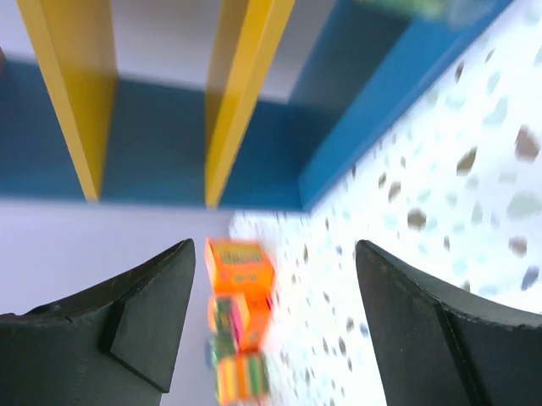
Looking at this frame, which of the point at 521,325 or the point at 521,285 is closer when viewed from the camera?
the point at 521,325

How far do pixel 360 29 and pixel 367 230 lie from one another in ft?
0.689

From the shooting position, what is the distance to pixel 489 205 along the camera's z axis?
212mm

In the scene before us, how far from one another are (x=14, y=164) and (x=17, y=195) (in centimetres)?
3.9

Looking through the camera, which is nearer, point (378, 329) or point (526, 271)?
point (378, 329)

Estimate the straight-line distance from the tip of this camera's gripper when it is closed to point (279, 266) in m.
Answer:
0.421

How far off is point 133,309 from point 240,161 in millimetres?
382

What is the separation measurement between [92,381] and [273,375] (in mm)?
556

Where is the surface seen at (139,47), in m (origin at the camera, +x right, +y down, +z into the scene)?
(-0.201, -0.233, 0.479)

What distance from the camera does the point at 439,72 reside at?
0.250m

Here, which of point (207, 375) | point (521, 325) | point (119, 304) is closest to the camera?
point (521, 325)

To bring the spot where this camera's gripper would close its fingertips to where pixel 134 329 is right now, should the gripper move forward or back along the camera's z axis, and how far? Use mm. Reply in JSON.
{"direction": "back", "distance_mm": 63}

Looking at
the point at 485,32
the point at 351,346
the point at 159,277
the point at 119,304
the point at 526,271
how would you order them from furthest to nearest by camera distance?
1. the point at 351,346
2. the point at 485,32
3. the point at 526,271
4. the point at 159,277
5. the point at 119,304

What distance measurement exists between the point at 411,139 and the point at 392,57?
0.077 m

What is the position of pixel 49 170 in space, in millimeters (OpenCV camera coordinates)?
(-255, -42, 369)

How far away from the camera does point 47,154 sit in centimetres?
37.6

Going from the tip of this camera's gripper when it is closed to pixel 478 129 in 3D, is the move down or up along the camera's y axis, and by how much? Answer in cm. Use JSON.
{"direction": "up", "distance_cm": 7.1}

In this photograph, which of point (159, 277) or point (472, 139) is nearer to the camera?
point (159, 277)

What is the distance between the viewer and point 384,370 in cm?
11.0

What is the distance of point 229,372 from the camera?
1.996 ft

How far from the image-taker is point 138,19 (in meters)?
0.445

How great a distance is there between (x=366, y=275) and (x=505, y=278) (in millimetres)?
123

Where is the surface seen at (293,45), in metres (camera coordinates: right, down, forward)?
(0.022, -0.232, 0.472)

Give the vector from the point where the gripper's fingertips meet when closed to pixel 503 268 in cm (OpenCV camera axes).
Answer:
(13.9, 1.9, 5.1)

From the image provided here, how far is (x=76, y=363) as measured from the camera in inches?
2.47

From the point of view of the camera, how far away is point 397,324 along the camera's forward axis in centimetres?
9.8

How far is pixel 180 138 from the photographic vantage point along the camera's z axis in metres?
0.444
